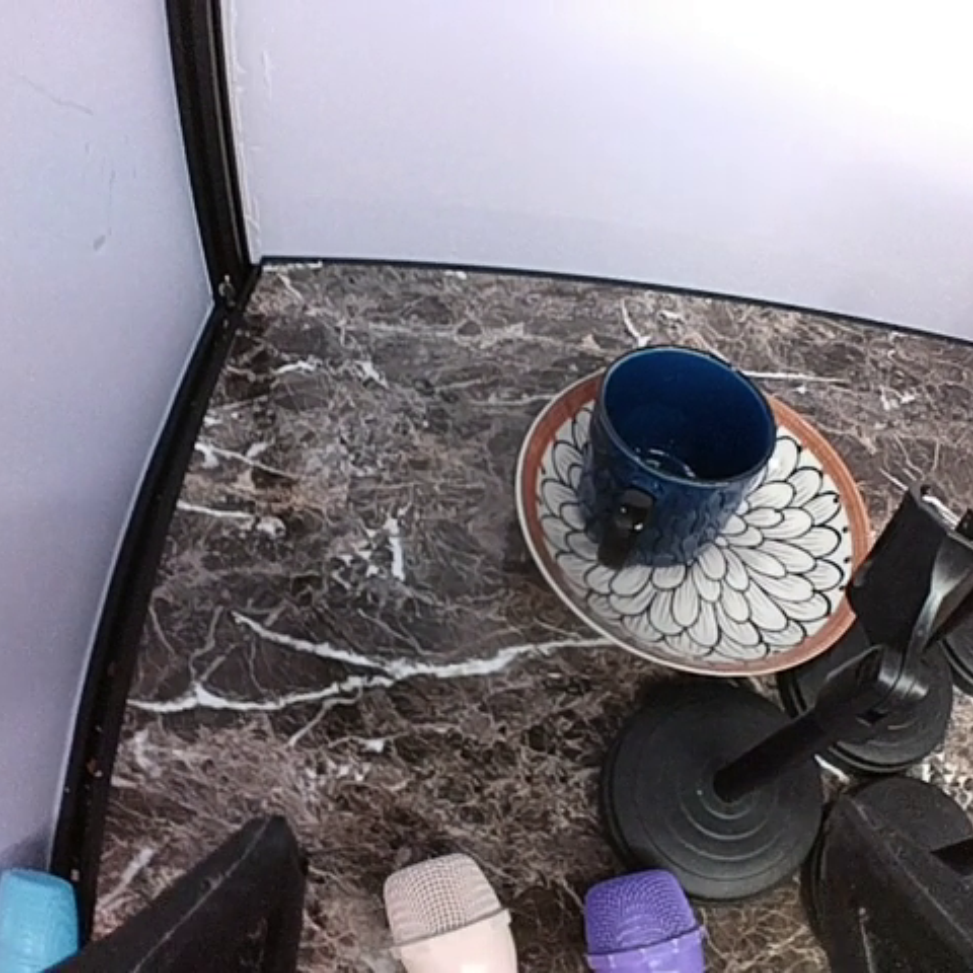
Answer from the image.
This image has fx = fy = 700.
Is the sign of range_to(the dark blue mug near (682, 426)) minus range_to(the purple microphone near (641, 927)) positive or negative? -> positive
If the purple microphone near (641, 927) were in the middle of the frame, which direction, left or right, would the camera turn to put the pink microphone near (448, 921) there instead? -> left
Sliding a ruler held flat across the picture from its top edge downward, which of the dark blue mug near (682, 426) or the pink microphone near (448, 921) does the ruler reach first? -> the dark blue mug
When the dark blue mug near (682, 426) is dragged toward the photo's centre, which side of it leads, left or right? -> left
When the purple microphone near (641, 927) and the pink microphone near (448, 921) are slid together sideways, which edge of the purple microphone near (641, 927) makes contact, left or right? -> left
